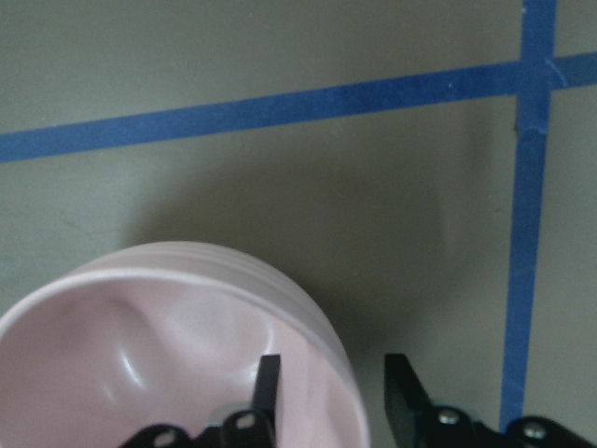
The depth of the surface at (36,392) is 14.6 cm.
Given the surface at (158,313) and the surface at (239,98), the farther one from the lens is the surface at (158,313).
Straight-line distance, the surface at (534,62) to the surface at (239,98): 9.4 cm.
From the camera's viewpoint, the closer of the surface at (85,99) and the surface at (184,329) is the surface at (85,99).
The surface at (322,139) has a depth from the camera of 14.7 cm.
